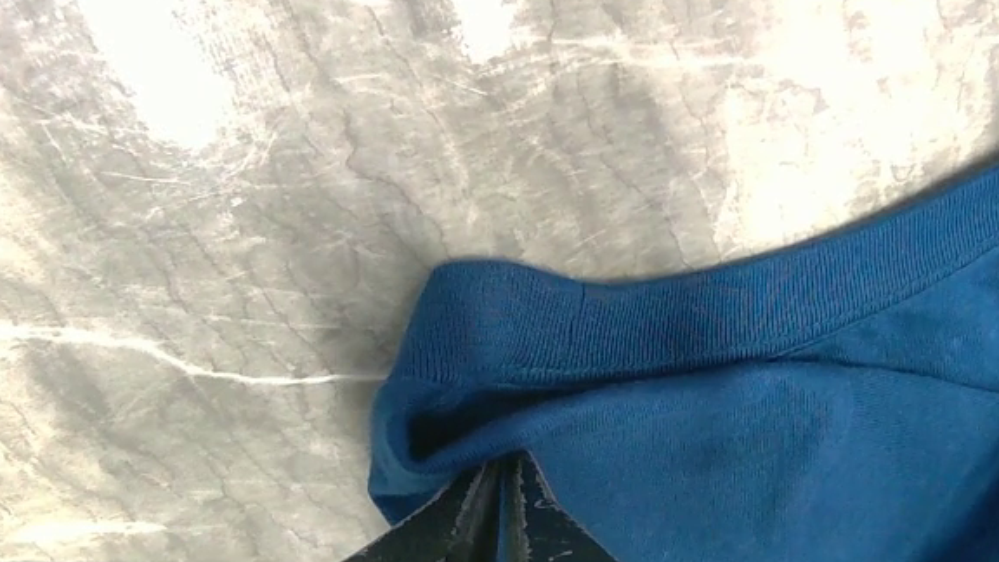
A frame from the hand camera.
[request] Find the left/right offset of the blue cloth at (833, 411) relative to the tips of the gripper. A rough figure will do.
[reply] 0.08 m right.
